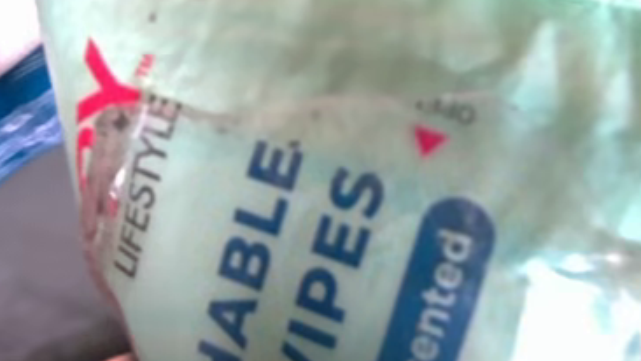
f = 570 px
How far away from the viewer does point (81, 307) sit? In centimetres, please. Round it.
31 cm
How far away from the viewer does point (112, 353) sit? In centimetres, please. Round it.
31 cm
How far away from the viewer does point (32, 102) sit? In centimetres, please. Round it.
25 cm
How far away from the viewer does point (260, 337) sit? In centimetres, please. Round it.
6 cm
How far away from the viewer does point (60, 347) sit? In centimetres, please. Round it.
31 cm
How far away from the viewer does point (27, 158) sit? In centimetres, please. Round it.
26 cm
